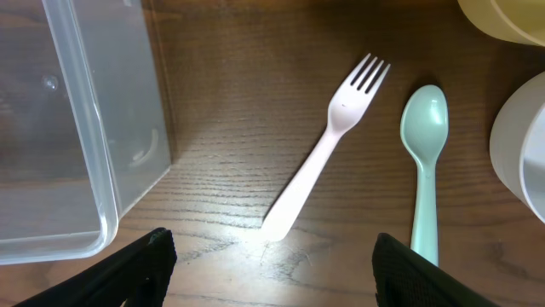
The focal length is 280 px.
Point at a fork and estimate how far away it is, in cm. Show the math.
Location: (354, 94)
Opposite edges: (269, 240), (376, 57)
Size in pixels = √((376 − 269)² + (240 − 57)²) = 212 px
Real size ≈ 16.5 cm
Distance from the camera = focal length × real size ÷ size in pixels = 280 × 16.5 ÷ 212 = 21.8 cm
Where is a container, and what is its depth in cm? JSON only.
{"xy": [54, 90], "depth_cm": 21.6}
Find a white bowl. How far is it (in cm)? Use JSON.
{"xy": [517, 136], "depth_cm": 16.7}
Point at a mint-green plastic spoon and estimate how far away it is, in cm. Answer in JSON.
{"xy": [424, 118], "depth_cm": 19.4}
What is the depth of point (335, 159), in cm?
21.5
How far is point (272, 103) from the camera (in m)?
0.208
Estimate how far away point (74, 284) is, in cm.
6.2
